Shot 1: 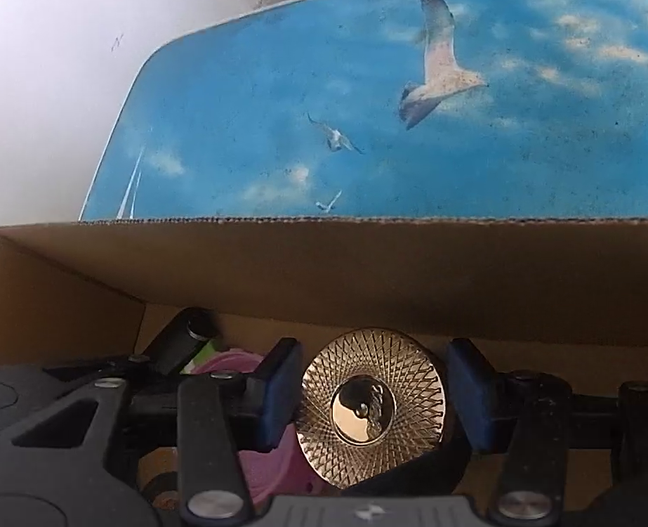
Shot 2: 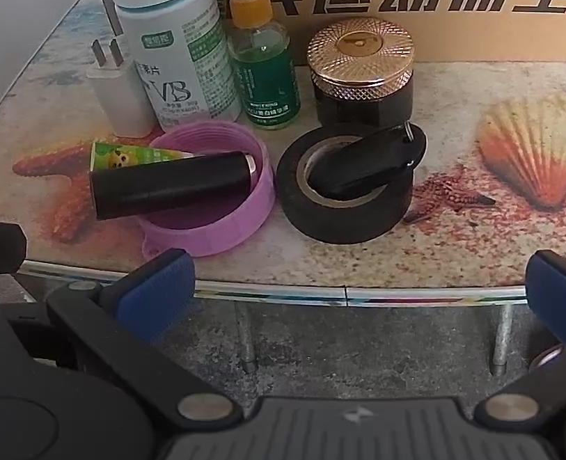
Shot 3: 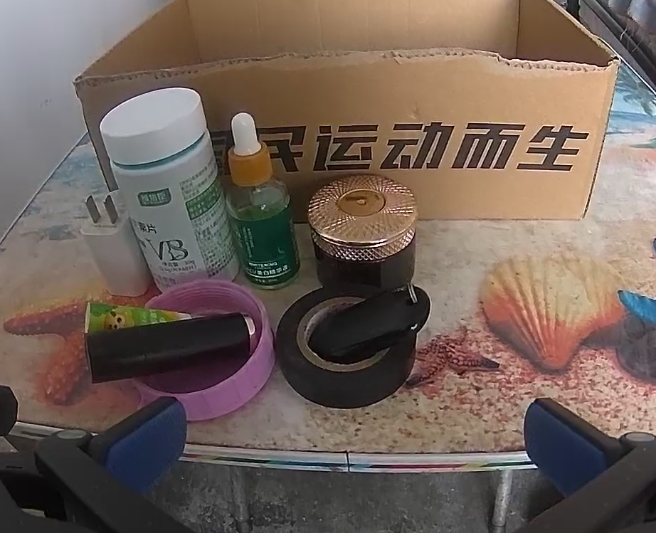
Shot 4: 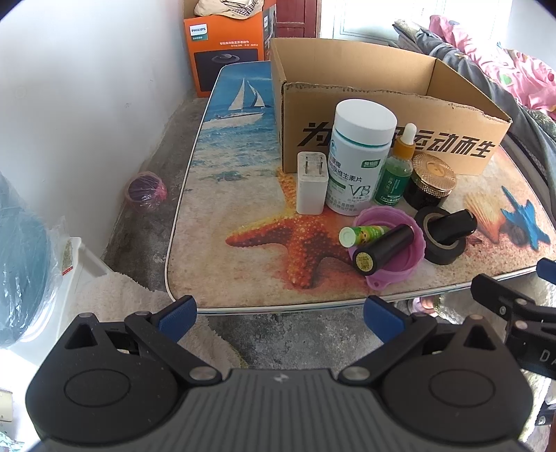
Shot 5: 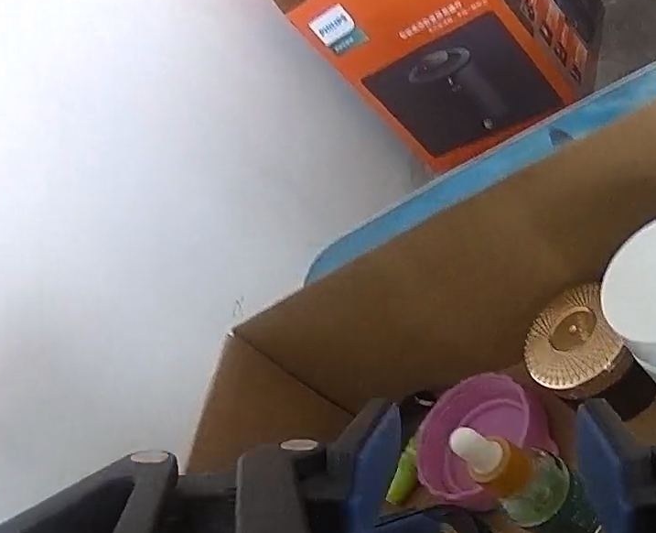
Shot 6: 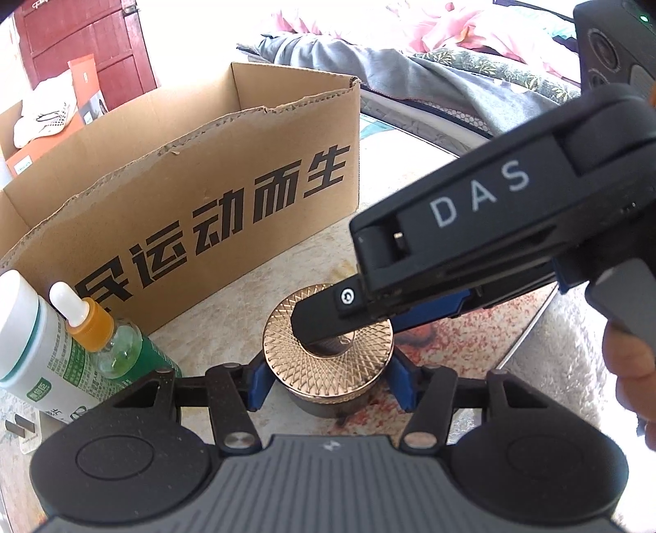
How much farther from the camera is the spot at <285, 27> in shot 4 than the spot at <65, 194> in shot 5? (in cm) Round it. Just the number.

48

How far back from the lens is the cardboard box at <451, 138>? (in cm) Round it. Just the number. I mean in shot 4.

24

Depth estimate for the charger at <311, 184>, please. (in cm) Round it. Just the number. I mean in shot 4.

22

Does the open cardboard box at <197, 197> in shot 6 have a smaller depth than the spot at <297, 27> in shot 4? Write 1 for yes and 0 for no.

1

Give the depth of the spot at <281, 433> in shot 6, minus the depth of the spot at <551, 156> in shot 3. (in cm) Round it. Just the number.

-14

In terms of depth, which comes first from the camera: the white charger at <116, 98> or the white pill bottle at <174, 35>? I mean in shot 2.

white pill bottle

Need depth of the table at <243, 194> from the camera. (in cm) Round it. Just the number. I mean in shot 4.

27

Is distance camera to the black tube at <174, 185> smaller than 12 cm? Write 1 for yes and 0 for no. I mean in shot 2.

0

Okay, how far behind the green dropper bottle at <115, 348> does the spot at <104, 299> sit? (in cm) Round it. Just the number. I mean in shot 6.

3

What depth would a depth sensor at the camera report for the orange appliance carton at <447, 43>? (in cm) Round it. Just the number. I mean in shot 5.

127

